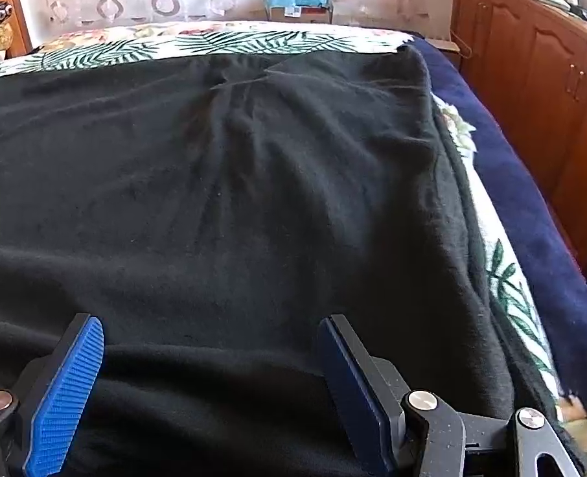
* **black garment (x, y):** 181,199
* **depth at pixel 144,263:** 167 mm
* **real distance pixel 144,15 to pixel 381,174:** 2121 mm
